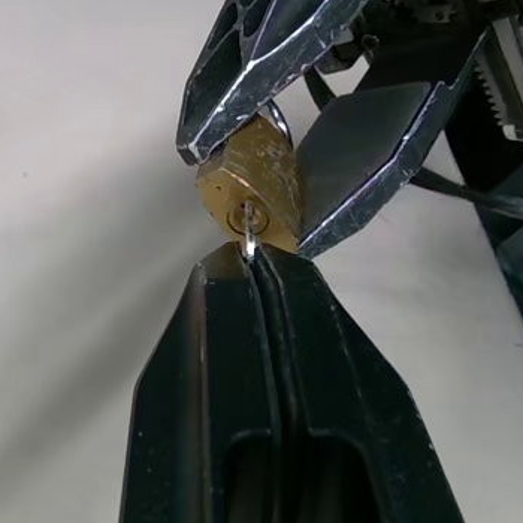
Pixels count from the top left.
In the real world, how wide is the brass padlock? No need to be exact. -> I'd estimate 2cm.
How far is the brass padlock from where the picture was taken? No need to be exact. -> It's 10cm away.
